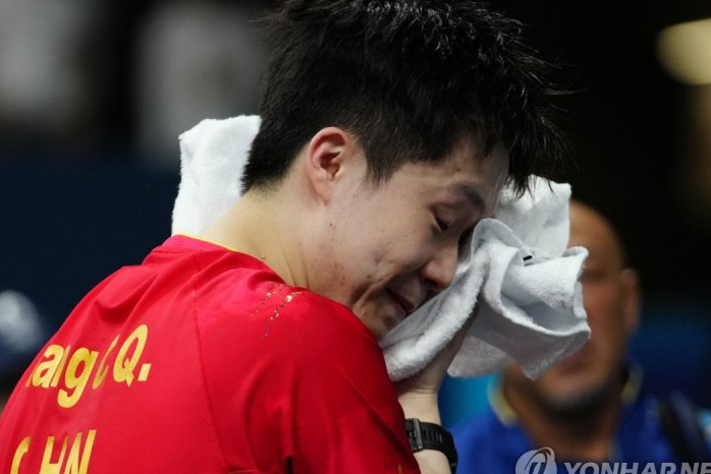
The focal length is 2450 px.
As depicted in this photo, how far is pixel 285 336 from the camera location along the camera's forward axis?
2531 mm

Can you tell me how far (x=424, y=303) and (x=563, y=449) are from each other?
0.97 meters

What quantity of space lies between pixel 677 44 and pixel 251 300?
10.5 ft

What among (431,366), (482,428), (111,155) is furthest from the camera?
(111,155)

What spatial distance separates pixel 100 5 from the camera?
762 centimetres

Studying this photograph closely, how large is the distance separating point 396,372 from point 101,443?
699 mm

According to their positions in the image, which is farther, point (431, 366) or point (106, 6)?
point (106, 6)

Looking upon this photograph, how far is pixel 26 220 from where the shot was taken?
6449 millimetres

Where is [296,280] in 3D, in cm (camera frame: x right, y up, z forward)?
(-7, -5, 297)

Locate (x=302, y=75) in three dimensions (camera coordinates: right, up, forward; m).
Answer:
(-0.07, 0.20, 3.11)

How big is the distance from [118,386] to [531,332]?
843mm

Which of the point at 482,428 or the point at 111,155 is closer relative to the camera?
the point at 482,428

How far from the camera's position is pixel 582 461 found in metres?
4.07

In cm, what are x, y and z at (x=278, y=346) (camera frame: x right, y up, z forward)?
(-8, -11, 252)

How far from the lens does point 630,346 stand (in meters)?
4.29

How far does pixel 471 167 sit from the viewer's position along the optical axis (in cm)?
296

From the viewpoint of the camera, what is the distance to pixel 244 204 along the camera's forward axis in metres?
3.09

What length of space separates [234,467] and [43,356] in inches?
24.2

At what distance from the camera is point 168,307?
2.70 m

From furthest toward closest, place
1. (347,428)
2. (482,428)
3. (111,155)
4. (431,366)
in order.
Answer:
(111,155), (482,428), (431,366), (347,428)

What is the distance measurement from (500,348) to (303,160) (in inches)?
24.6

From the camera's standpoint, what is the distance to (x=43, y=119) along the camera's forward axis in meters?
7.31

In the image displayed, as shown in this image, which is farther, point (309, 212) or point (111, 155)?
point (111, 155)
